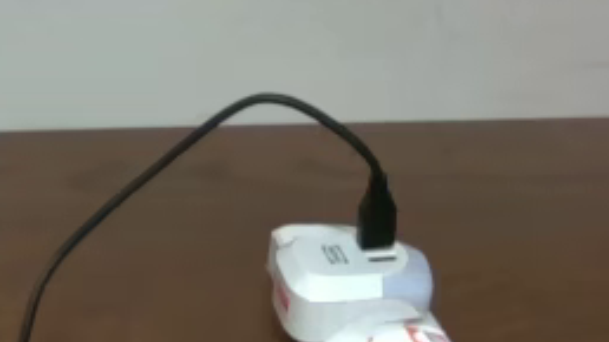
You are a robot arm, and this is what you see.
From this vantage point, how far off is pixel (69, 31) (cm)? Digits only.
57.3
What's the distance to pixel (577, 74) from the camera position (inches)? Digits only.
28.2
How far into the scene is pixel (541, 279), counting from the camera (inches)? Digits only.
18.8
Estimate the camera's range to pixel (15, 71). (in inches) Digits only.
22.5
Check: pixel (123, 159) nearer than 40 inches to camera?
Yes
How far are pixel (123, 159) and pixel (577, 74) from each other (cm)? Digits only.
39.7
